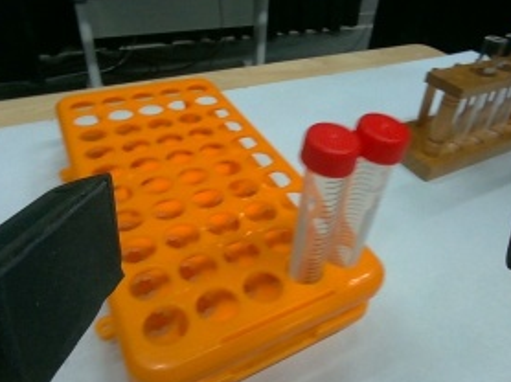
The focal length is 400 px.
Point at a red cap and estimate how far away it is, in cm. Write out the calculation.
Pixel: (331, 142)
Edge pixels: (303, 143), (356, 156)
Span in pixels = √((356 − 303)² + (156 − 143)²) = 55 px
Real span ≈ 1.9 cm
Distance = focal length × real span ÷ span in pixels = 400 × 1.9 ÷ 55 = 13.8 cm
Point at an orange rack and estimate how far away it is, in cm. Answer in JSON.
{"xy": [212, 316], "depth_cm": 17.3}
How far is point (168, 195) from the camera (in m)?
0.23
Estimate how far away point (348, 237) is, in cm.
18.0
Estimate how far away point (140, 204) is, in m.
0.22
